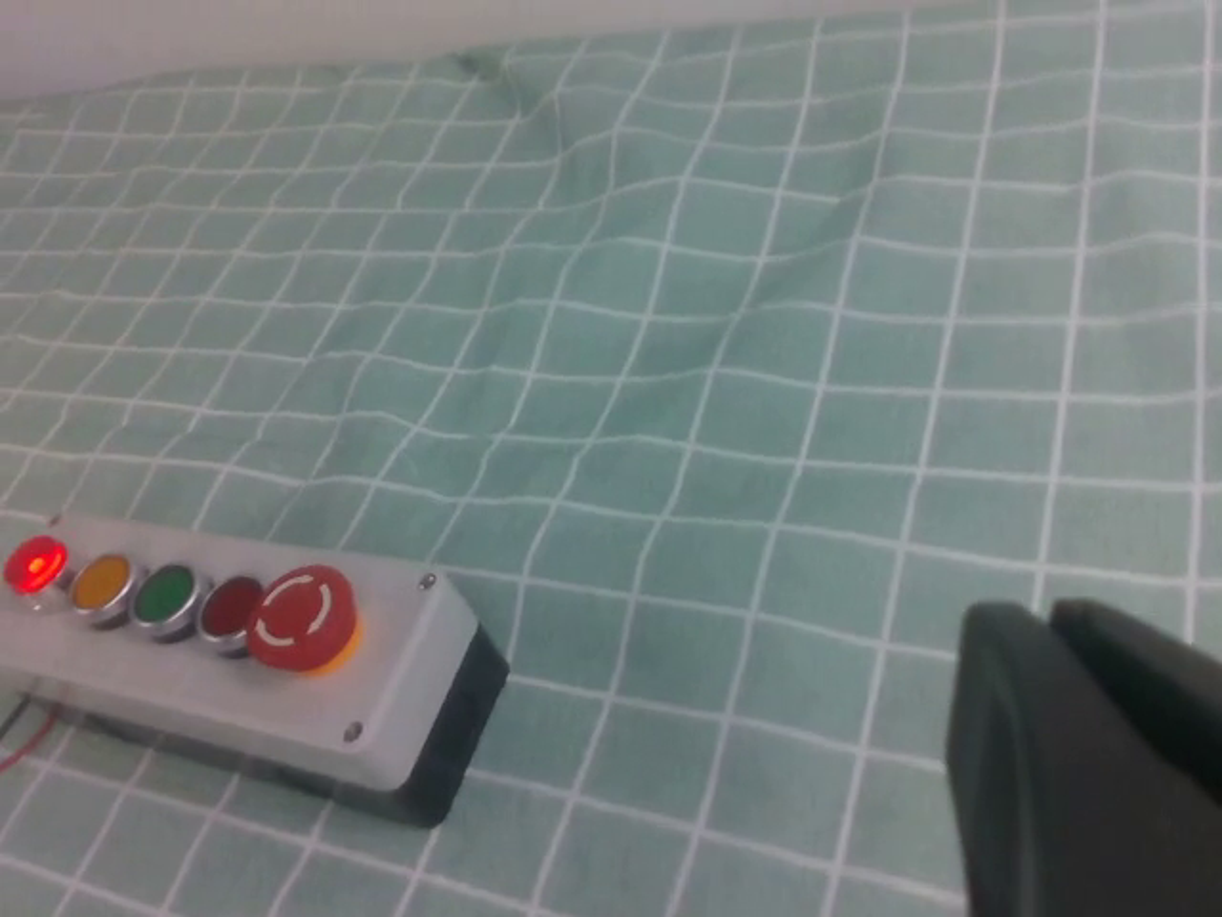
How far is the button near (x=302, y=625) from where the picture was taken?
388 mm
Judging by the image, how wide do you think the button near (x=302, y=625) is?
38 mm
